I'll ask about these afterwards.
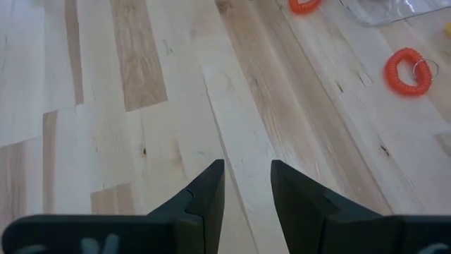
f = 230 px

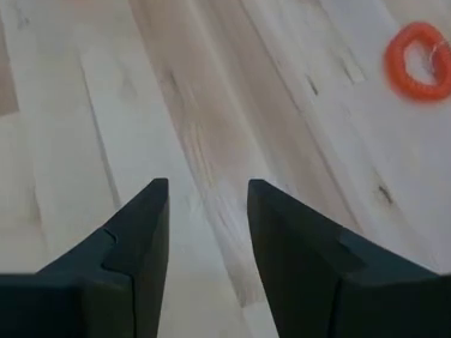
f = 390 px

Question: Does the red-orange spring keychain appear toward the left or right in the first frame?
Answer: right

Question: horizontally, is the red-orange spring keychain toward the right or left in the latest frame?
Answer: right

